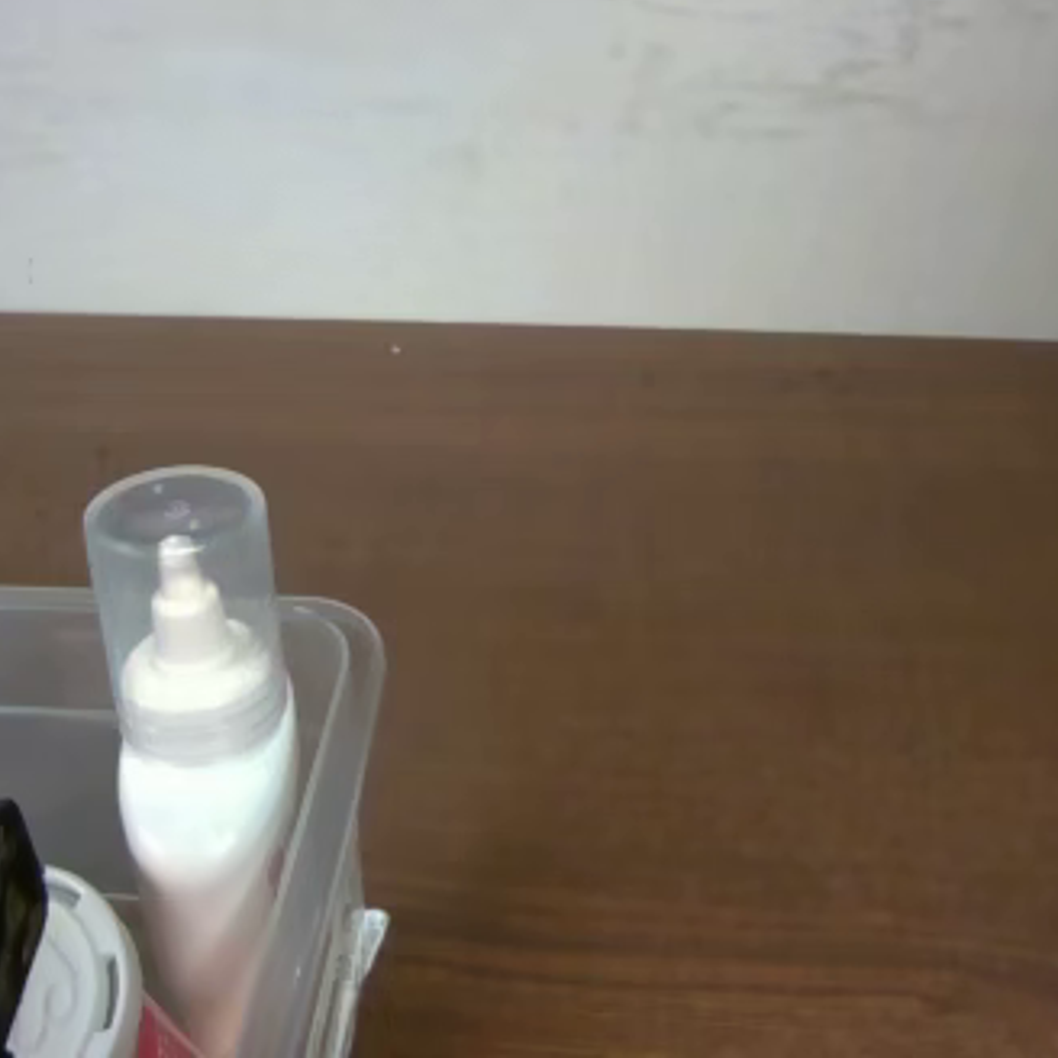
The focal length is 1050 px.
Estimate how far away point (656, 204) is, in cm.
59.1
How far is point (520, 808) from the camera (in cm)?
31.0
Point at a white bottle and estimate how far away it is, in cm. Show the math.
Position in the image: (211, 766)
Opposite edges: (120, 796), (295, 796)
Size in pixels = 295 - 120 = 175 px
Real size: about 3.0 cm
Distance from the camera = focal length * real size / size in pixels = 1050 * 3.0 / 175 = 18.0 cm
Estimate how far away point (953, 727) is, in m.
0.340
